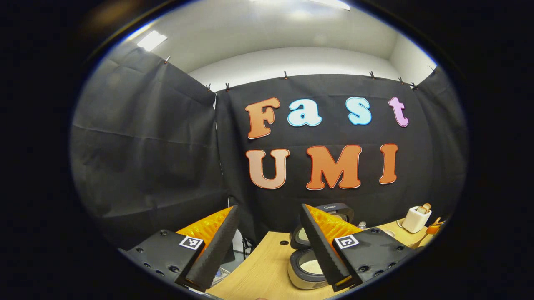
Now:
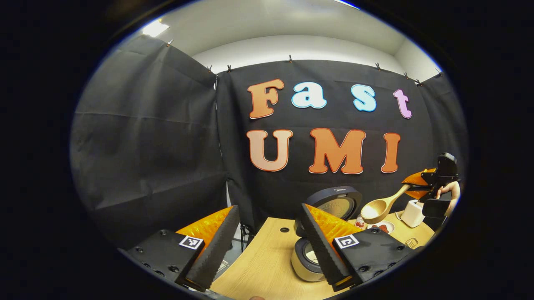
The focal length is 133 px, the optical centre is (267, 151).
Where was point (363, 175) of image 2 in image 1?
[360, 188]
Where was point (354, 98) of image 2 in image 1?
[349, 112]
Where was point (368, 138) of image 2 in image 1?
[364, 151]
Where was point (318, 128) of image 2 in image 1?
[314, 145]
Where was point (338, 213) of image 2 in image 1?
hidden
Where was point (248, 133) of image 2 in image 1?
[247, 153]
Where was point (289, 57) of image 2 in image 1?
[284, 74]
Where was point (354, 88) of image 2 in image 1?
[349, 101]
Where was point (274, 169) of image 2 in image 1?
[273, 187]
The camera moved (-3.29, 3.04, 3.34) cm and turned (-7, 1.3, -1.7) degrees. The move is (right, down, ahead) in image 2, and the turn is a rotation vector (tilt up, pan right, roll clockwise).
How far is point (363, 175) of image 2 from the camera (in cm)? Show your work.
In image 1: (360, 188)
Lens distortion: too large to triangulate
Estimated depth ~ 67.4 cm
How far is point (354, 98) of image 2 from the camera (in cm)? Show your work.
In image 1: (349, 112)
Lens distortion: too large to triangulate
Estimated depth ~ 68.0 cm
